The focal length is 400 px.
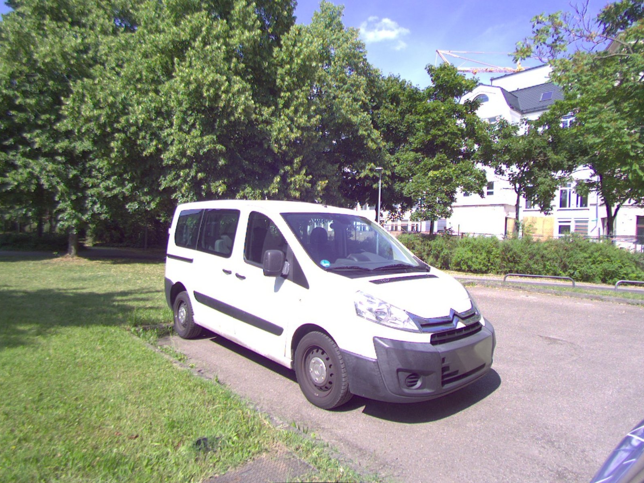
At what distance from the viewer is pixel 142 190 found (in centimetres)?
1325

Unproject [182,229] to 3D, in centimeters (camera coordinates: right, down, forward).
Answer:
(-209, -17, 595)

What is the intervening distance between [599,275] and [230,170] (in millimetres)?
14304

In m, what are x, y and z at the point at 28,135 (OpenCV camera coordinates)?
(-10.67, -3.71, 14.37)

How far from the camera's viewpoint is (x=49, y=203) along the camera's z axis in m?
16.7

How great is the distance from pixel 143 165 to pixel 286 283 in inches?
435

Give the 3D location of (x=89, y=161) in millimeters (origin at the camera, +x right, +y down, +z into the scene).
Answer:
(-8498, -2805, 14489)

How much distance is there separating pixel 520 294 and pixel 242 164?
8.91 m

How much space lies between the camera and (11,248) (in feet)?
70.7

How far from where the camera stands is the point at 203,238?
17.8ft

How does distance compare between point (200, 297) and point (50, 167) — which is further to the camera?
point (50, 167)

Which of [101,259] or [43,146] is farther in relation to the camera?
[101,259]

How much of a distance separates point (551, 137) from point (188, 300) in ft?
60.3

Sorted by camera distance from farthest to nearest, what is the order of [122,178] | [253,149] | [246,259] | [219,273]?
[122,178] → [253,149] → [219,273] → [246,259]

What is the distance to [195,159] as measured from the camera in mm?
12097

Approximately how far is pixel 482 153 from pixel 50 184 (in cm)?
1833

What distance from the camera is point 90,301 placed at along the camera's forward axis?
715 cm

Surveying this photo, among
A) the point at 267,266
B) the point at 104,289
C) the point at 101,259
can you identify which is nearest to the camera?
the point at 267,266

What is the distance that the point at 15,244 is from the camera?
21.7 meters

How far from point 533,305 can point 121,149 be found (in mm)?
12108

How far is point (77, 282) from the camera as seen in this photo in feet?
33.7

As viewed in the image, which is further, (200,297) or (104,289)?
(104,289)

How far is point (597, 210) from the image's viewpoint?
143ft
